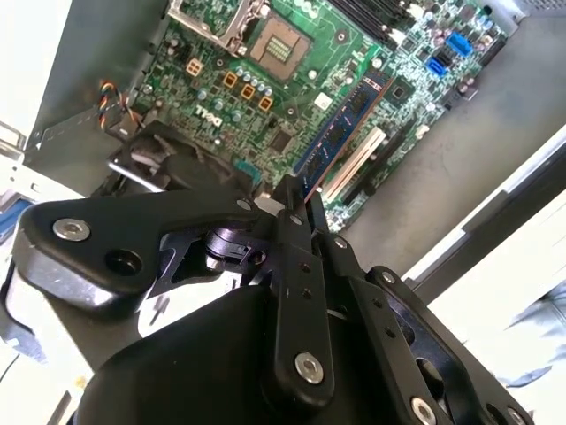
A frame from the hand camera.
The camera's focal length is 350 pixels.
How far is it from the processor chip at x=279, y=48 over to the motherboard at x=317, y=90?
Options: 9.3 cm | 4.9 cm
4.9 cm

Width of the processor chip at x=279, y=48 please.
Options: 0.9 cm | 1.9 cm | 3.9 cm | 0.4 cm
3.9 cm

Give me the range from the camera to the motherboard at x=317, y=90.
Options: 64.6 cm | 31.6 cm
31.6 cm

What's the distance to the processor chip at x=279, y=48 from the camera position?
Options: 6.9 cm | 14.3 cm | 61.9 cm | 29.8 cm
29.8 cm

